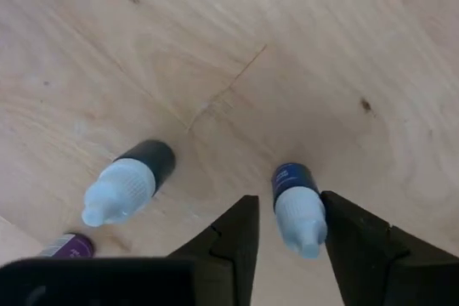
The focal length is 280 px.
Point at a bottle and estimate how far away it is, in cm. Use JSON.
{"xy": [120, 194], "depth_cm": 8.1}
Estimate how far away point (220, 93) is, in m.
0.11
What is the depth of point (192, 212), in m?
0.13
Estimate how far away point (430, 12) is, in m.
0.11
